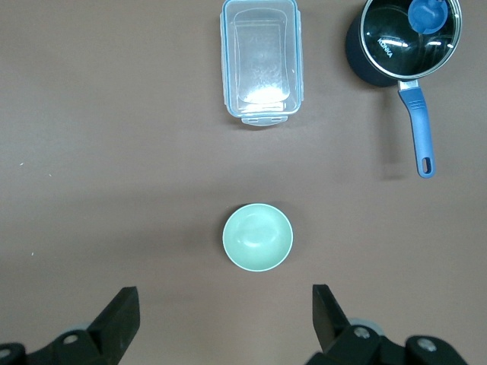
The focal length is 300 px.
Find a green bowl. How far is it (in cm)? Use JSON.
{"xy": [257, 231], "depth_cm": 60.7}
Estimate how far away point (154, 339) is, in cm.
63.5
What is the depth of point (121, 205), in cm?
60.2
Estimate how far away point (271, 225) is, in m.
0.60
